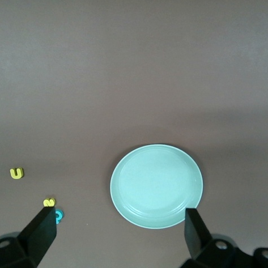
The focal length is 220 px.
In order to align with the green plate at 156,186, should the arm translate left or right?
Right.
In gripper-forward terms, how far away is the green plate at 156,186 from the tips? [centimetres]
31.5 centimetres.
